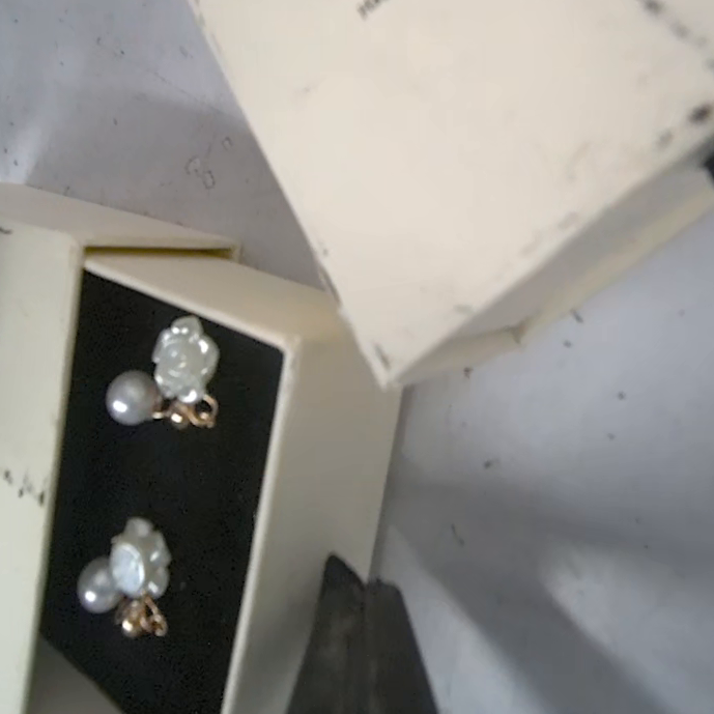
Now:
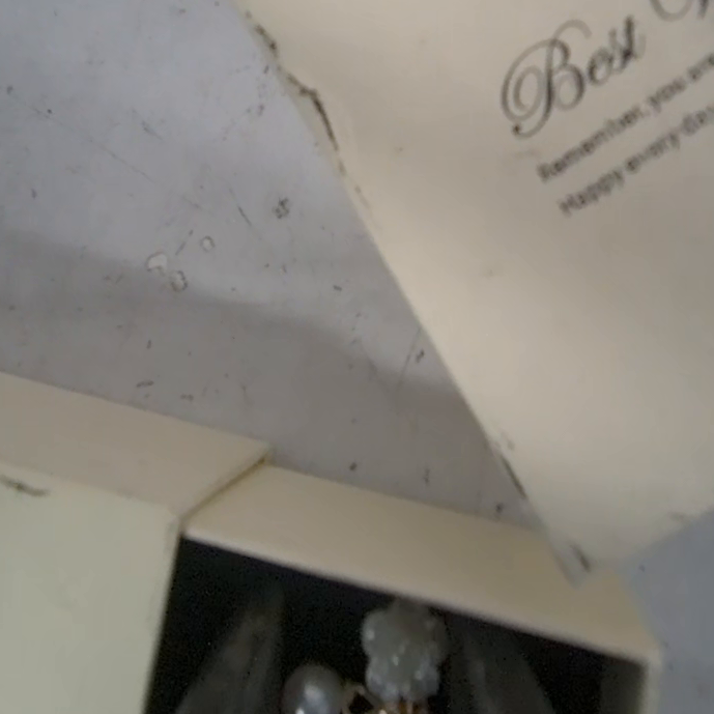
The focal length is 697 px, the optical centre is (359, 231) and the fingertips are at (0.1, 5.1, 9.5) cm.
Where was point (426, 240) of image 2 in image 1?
[261, 70]
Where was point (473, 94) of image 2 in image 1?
out of view
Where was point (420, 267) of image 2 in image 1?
[257, 97]
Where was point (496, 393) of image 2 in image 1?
[316, 204]
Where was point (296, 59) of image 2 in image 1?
out of view
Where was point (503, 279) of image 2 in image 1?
[318, 94]
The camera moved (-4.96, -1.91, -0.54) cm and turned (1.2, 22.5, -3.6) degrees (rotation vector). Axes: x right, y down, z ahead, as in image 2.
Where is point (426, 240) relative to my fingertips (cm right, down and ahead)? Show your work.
Same point in image 1: (261, 70)
Lens distortion: small
Without the rotation = (261, 70) rotated by (-1.2, -22.5, 3.6) degrees = (-38, 47)
Disparity in x = -38 − 426 = -464 px
Pixels from centre = -38 − 359 = -397 px
Depth = (focal length × move right − pixels from centre × move ahead) ÷ disparity = (697 × (-4.96) − (-397) × (-0.54)) ÷ (-464) = (-3457.12 − 214.38) ÷ (-464) = -3671.5 ÷ (-464) = 7.9 cm
Right of the camera = (x − centre x) × depth ÷ focal length = (426 − 359) × 7.9 ÷ 697 = 0.8 cm
Down from the camera = (y − centre y) × depth ÷ focal length = (240 − 231) × 7.9 ÷ 697 = 0.1 cm
Offset = (right, down, depth) − fingertips = (0.8, 0.1, 7.9) − (0.1, 5.1, 9.5) = (0.7, -5.0, -1.6) cm
Would closing now pinch that exact spot? no
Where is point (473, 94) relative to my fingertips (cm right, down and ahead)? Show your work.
Same point in image 1: out of view, so can't triangulate
Depth ≈ 7.9 cm
Right of the camera = (x − centre x) × depth ÷ focal length = (473 − 359) × 7.9 ÷ 697 = 1.3 cm
Down from the camera = (y − centre y) × depth ÷ focal length = (94 − 231) × 7.9 ÷ 697 = -1.6 cm
Offset = (right, down, depth) − fingertips = (1.3, -1.6, 7.9) − (0.1, 5.1, 9.5) = (1.2, -6.7, -1.6) cm
Would closing now pinch that exact spot? no
